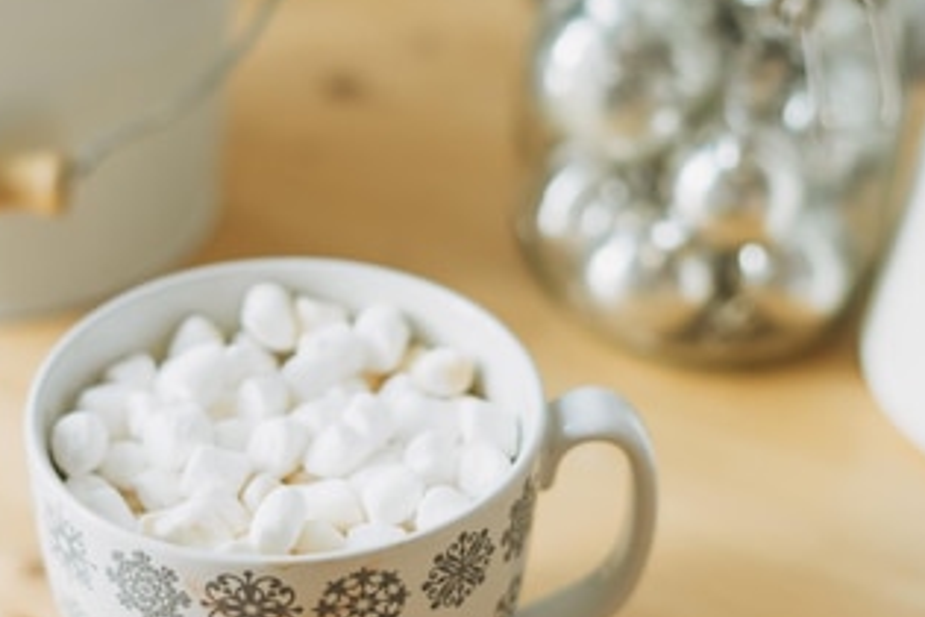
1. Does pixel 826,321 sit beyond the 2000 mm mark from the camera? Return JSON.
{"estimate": false}
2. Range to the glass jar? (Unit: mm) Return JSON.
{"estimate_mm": 791}
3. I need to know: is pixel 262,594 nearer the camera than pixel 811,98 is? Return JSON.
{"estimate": true}
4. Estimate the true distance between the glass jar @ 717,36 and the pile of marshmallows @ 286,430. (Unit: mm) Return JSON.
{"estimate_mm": 186}
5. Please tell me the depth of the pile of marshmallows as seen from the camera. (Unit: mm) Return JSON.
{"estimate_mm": 671}
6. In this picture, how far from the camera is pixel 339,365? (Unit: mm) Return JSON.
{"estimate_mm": 690}
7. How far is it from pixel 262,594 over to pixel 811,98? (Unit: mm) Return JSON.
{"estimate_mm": 234}
